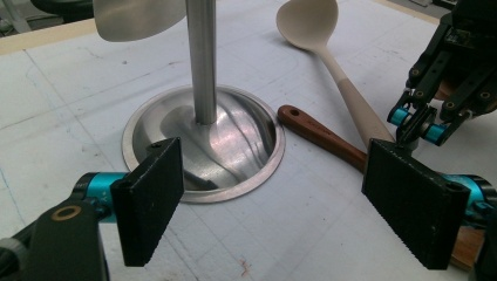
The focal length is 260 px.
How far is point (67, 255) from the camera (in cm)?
4.9
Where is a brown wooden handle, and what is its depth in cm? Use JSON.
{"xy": [295, 120], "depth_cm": 24.7}
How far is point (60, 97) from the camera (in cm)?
25.7
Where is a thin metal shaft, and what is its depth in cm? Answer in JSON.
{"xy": [202, 59], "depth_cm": 17.9}
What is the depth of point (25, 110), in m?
0.24
